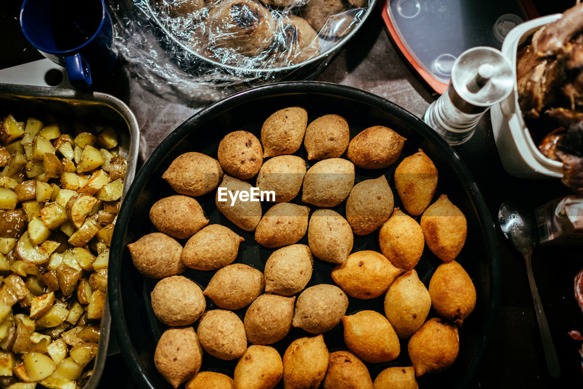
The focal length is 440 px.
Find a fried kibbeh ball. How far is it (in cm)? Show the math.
Position in the image: (365, 274)
Edge pixels: (331, 277), (401, 271)
Span in pixels = √((401 - 331)² + (277 - 271)²) = 70 px
Real span ≈ 7.1 cm
Distance from the camera = focal length · real span / span in pixels = 440 · 7.1 / 70 = 44.6 cm
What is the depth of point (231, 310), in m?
0.457
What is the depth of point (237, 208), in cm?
45.3
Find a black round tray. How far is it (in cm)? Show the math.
Position in the image: (251, 253)
Edge pixels: (117, 227), (493, 224)
Span in pixels = √((493 - 117)² + (227 - 224)²) = 376 px
Real span ≈ 38.8 cm
Distance from the camera = focal length · real span / span in pixels = 440 · 38.8 / 376 = 45.4 cm
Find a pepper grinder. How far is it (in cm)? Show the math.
Position in the image: (470, 93)
Edge pixels: (441, 135), (500, 52)
Span in pixels = √((500 - 441)² + (135 - 52)²) = 102 px
Real span ≈ 10.1 cm
Distance from the camera = focal length · real span / span in pixels = 440 · 10.1 / 102 = 43.6 cm
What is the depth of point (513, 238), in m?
0.490
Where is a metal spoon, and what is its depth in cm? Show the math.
Position in the image: (526, 245)
Edge pixels: (508, 201), (555, 376)
Span in pixels = √((555 - 508)² + (376 - 201)²) = 181 px
Real span ≈ 20.3 cm
Distance from the camera = focal length · real span / span in pixels = 440 · 20.3 / 181 = 49.3 cm
